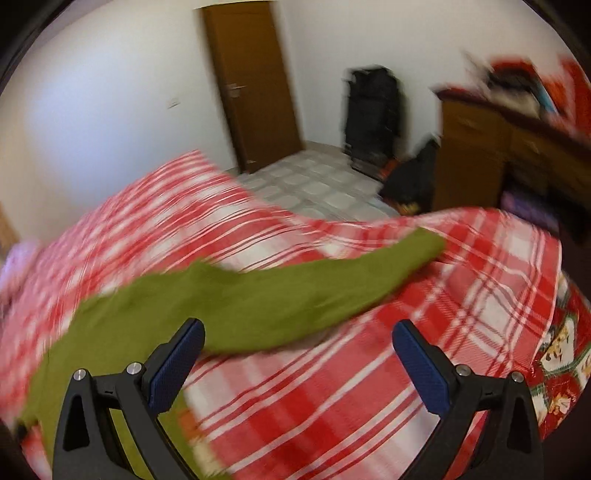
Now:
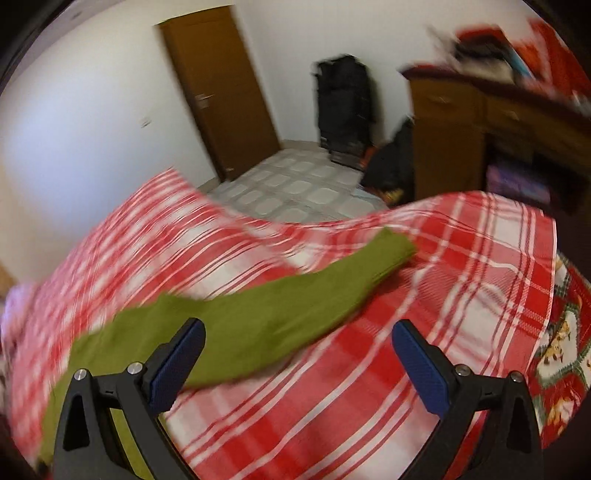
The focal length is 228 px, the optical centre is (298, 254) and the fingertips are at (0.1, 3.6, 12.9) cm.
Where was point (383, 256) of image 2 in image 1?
[417, 250]
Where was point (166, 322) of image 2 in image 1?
[197, 290]
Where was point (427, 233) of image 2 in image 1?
[453, 237]
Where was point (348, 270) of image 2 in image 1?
[384, 258]
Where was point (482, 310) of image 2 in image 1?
[497, 306]
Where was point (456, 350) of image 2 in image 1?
[475, 336]
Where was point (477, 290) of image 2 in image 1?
[494, 288]
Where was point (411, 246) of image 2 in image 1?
[441, 244]
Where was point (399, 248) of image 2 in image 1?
[430, 245]
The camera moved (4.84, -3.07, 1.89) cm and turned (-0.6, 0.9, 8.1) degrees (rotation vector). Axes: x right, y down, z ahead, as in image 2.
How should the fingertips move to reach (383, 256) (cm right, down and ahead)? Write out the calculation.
In image 1: (417, 250)
Lens distortion: too large to triangulate
Depth: about 24.4 cm
Right of the camera: about 9.7 cm
Down from the camera: about 0.3 cm
Offset = (right, down, depth) - fingertips = (9.7, 0.3, 24.4) - (0.1, 3.6, 12.9) = (9.6, -3.3, 11.5) cm
Between the fingers? no
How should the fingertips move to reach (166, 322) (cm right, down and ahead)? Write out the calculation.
In image 1: (197, 290)
Lens distortion: too large to triangulate
Depth: about 26.1 cm
Right of the camera: about -17.8 cm
Down from the camera: about 9.3 cm
Offset = (right, down, depth) - fingertips = (-17.8, 9.3, 26.1) - (0.1, 3.6, 12.9) = (-17.9, 5.7, 13.2) cm
Between the fingers? no
